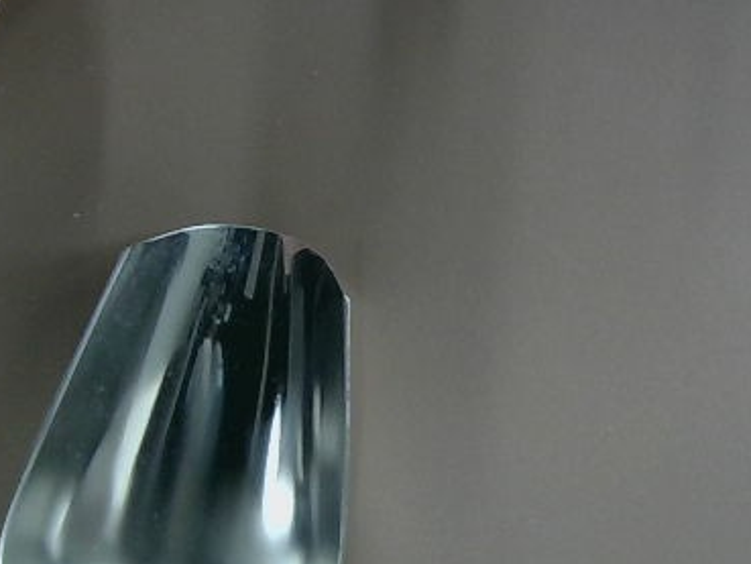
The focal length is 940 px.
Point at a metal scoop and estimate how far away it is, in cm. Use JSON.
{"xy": [171, 542], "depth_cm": 28.2}
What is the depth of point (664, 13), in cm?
29.7
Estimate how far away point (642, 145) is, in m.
0.301
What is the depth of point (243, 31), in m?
0.299
